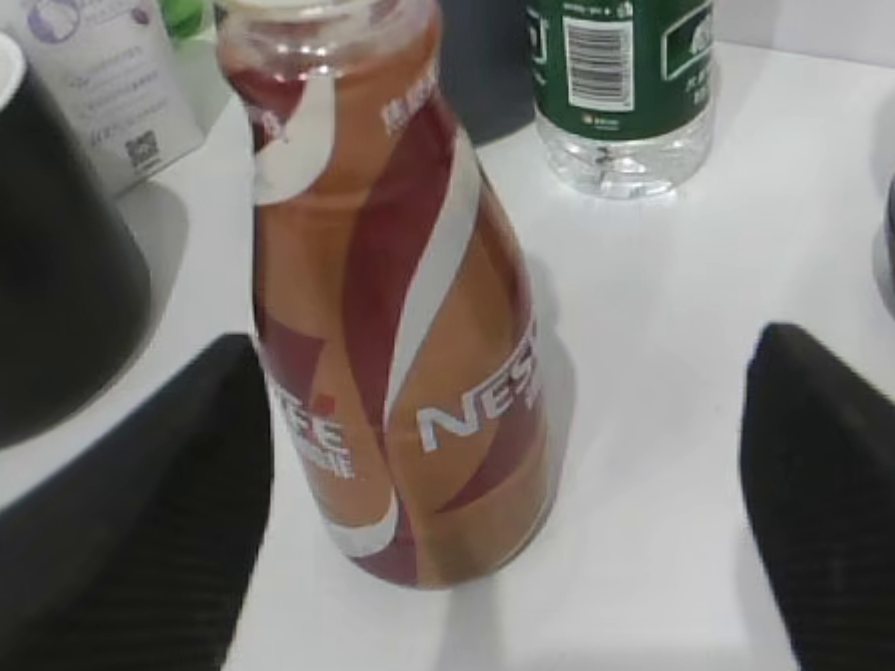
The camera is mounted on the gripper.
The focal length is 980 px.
How far left/right must the TCP travel to sit in line with the cup at x=9, y=265?
a. right 12 centimetres
b. left 12 centimetres
Answer: b
how much do we shift the wrist sideways to center the fingers on the bottle label at x=619, y=55
a. left 4 centimetres
b. right 4 centimetres
Answer: b
